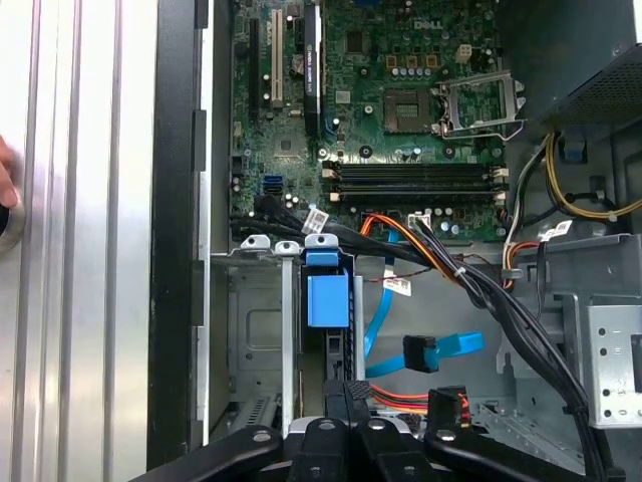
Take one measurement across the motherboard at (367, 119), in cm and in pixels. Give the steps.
Real size ≈ 24.5 cm
Endpoints: (234, 116), (518, 123)
Apparent size = √((518 − 234)² + (123 − 116)²) = 284 px
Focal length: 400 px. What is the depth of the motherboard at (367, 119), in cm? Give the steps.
Distance = focal length × real size ÷ apparent size = 400 × 24.5 ÷ 284 = 34.5 cm
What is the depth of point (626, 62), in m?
0.236
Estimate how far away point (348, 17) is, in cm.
36.8
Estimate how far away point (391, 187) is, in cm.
33.9
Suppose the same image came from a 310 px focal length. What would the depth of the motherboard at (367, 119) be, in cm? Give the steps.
Distance = focal length × real size ÷ apparent size = 310 × 24.5 ÷ 284 = 26.7 cm
